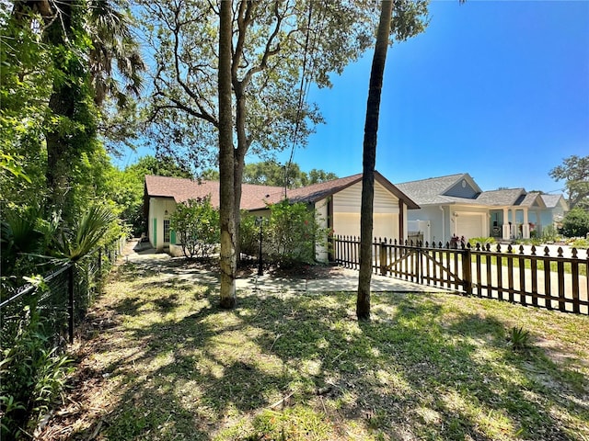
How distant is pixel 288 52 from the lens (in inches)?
406

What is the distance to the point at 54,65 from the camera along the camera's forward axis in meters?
3.42

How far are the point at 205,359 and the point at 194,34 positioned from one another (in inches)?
437

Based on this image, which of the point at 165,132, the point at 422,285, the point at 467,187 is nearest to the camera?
the point at 422,285

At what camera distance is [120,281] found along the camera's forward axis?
7.86 metres

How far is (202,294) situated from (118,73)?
20.8 feet

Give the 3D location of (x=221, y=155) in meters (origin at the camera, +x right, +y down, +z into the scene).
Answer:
(-1.44, -1.28, 5.15)

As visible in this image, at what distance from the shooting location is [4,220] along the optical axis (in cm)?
289

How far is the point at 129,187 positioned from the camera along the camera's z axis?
20.4 meters

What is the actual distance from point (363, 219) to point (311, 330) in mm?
2054

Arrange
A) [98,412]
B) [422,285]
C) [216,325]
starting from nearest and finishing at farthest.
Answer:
[98,412] < [216,325] < [422,285]

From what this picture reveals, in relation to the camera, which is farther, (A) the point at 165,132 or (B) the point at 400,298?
(A) the point at 165,132

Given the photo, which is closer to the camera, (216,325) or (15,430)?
(15,430)

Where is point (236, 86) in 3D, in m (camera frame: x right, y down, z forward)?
(-2.07, -4.81, 9.39)

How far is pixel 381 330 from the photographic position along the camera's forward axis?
4242mm

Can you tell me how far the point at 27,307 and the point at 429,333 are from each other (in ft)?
16.1

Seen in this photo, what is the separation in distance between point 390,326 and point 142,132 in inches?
450

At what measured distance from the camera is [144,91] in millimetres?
8297

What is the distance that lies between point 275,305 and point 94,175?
15.2 feet

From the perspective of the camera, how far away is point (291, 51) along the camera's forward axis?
10219 millimetres

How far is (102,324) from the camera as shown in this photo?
14.8 ft

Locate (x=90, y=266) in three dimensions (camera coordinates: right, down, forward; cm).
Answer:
(-388, 89, 498)

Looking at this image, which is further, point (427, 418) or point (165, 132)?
point (165, 132)
